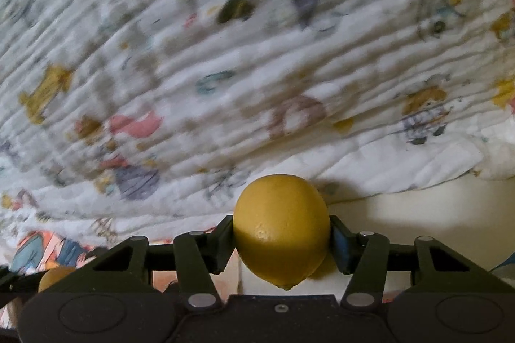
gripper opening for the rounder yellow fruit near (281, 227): 4.9 cm.
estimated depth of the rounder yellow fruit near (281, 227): 11.5 cm.
